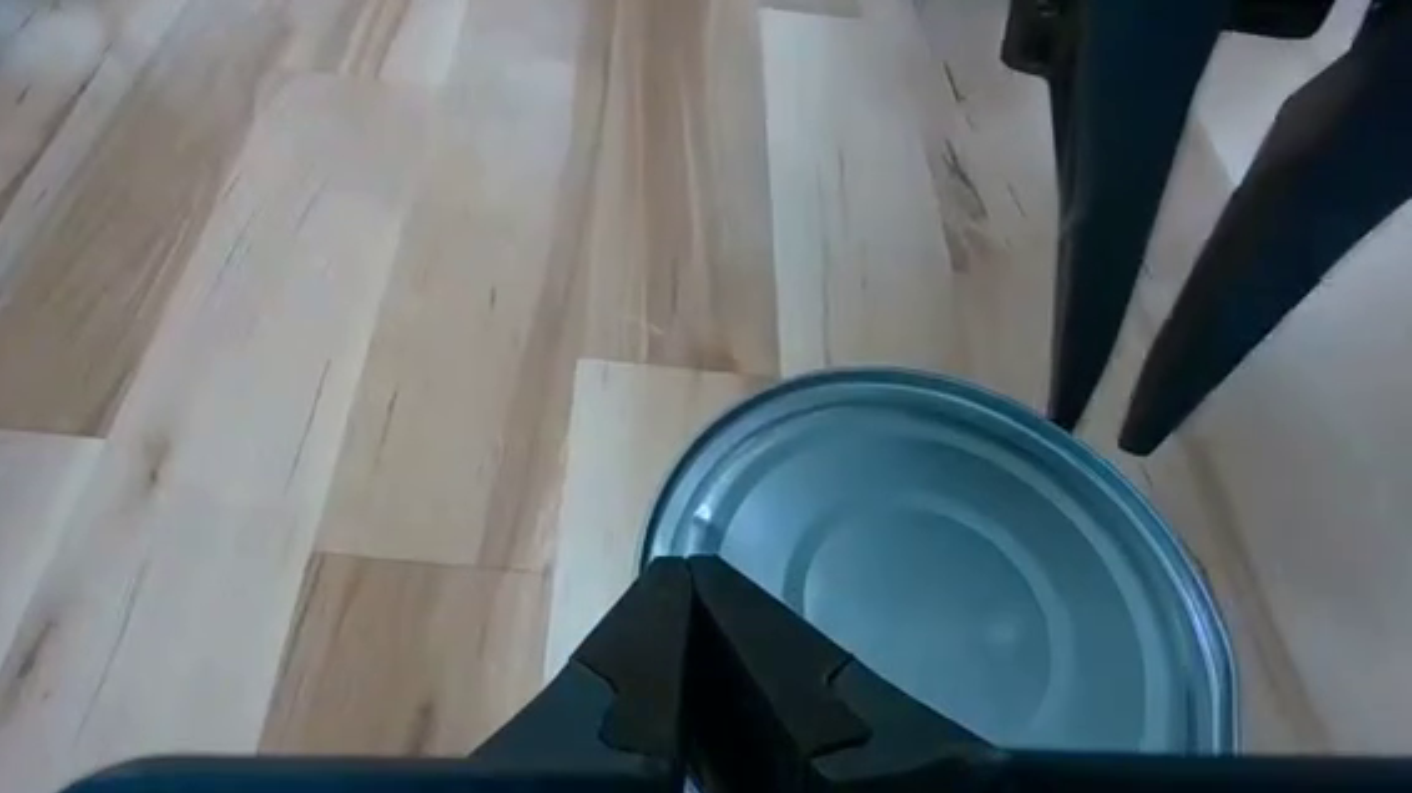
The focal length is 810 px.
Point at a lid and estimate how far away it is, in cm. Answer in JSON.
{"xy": [931, 522], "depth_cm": 12.0}
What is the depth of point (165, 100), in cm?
20.1
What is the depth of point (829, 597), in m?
0.11
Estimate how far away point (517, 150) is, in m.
0.20
